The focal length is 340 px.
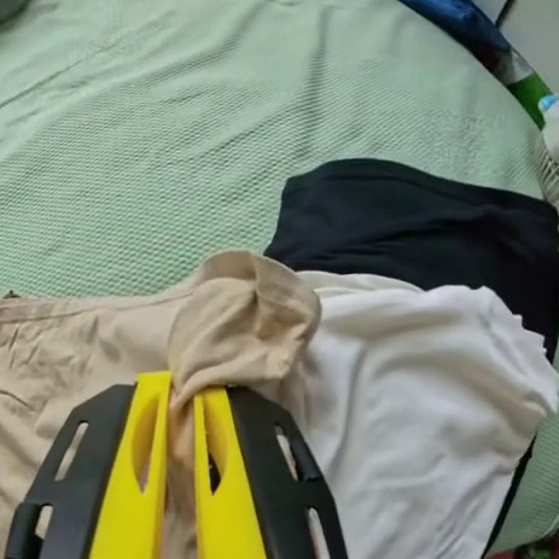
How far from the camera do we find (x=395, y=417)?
0.666ft

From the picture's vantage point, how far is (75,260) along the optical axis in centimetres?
30.5

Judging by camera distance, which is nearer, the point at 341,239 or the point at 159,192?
the point at 341,239

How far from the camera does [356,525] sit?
0.188 m

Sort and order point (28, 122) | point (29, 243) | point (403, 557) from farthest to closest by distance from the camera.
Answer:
point (28, 122)
point (29, 243)
point (403, 557)

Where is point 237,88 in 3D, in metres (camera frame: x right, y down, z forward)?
(-0.040, -0.253, 0.425)

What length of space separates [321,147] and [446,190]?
171mm

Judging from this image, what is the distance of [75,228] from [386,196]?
0.298 metres

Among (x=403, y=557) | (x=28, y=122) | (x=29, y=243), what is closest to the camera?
(x=403, y=557)

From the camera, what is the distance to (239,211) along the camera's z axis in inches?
13.54

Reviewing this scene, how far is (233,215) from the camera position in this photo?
1.119 ft

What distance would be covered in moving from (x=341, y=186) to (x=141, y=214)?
0.192 metres

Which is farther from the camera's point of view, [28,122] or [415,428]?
[28,122]

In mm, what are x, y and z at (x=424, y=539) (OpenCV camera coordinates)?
(124, 178, 196)

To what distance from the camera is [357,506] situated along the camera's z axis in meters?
0.190

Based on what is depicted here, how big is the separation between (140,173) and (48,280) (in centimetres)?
15.3

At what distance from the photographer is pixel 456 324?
210 mm

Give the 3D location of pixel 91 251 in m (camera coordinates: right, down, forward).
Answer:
(-0.185, -0.037, 0.310)

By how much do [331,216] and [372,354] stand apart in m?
0.117

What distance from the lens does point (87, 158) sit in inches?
14.10

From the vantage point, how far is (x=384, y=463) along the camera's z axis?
197 mm

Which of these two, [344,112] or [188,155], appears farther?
[344,112]

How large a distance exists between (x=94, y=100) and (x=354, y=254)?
399mm
